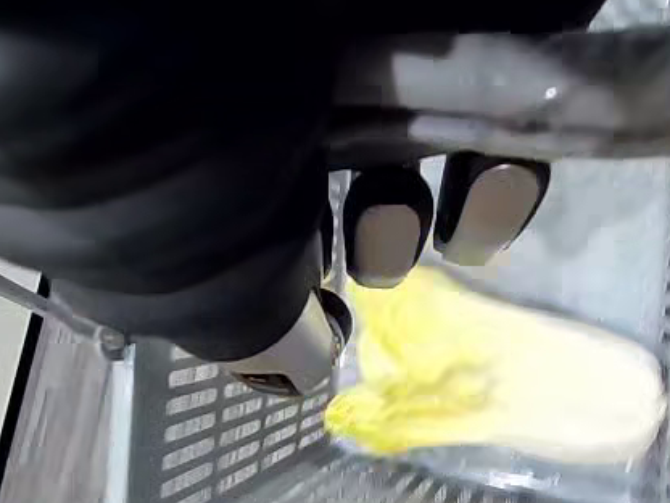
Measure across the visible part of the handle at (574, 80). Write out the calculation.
Actual span: about 1.6 cm
Endpoints: (571, 33), (579, 157)
Span in pixels = sqrt((579 - 571)^2 + (157 - 33)^2) = 124 px
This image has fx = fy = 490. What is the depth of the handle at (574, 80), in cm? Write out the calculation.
Distance from the camera = focal length * actual span / span in pixels = 490 * 1.6 / 124 = 6.3 cm
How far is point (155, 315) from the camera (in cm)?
7.1
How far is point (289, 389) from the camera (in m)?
0.11
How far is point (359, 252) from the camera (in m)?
0.10
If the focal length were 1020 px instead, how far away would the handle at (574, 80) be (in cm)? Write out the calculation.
Distance from the camera = focal length * actual span / span in pixels = 1020 * 1.6 / 124 = 13.2 cm
